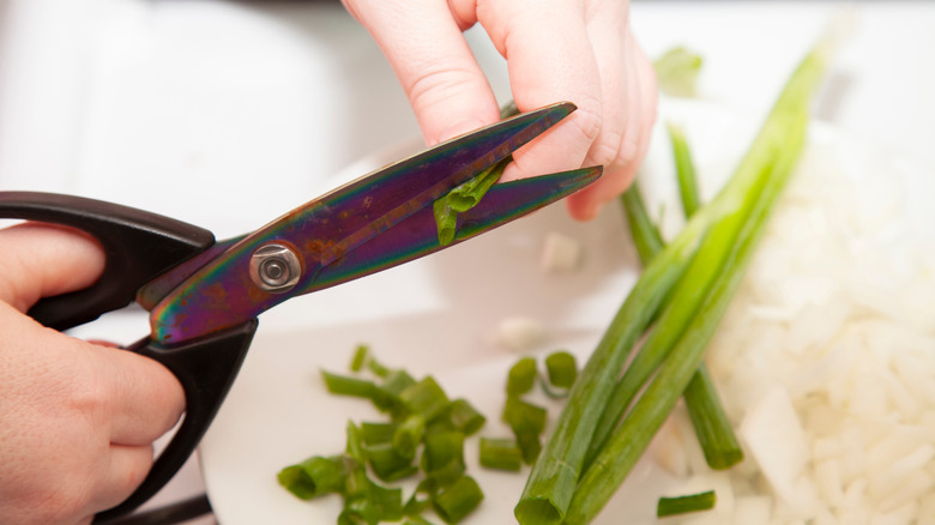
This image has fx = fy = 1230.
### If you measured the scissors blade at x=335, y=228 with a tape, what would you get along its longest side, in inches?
4.5 in

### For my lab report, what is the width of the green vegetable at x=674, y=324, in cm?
2.6 cm

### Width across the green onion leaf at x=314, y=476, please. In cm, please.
1.0 cm

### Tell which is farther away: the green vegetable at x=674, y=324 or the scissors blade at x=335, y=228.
the green vegetable

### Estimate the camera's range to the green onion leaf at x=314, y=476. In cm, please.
31.7 cm

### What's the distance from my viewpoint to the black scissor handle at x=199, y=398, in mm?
312 mm

